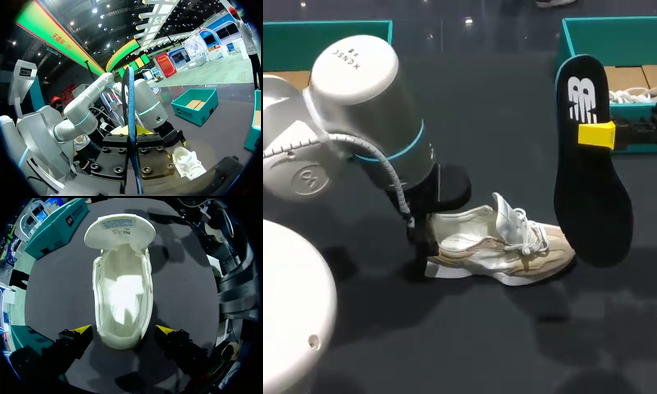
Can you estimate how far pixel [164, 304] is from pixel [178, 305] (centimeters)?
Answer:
4.3 cm
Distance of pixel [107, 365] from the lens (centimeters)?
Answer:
17.5 cm
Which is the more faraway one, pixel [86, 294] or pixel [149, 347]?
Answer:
Pixel [86, 294]
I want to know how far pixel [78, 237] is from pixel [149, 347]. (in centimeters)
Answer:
47.1 cm
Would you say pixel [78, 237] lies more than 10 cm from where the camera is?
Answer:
Yes
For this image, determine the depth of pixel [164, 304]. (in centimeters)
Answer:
20.0 cm
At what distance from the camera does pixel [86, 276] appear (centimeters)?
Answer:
22.2 cm
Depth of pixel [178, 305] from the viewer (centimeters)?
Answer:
19.7 cm
